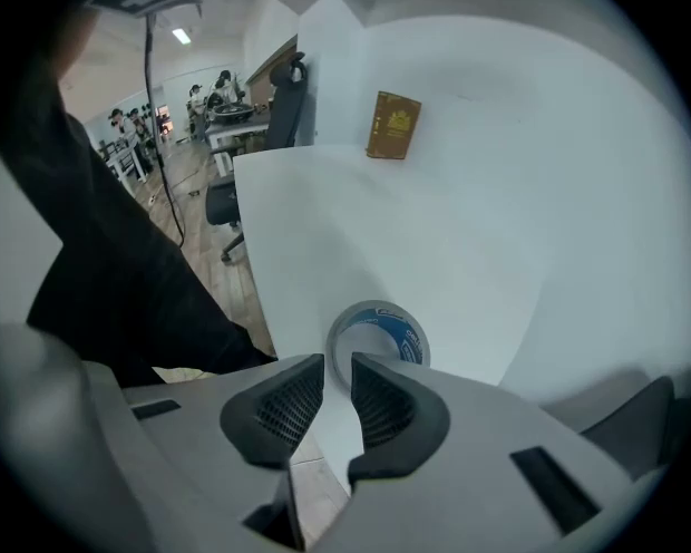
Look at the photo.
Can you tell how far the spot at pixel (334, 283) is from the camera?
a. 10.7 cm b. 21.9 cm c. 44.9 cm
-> b
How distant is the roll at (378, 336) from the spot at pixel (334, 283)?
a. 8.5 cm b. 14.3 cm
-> a
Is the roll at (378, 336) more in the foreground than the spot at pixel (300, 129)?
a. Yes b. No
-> a
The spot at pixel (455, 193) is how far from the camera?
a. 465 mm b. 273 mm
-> a
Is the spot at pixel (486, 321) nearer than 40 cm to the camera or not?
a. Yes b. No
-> a
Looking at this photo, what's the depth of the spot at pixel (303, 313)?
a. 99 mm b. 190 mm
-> b
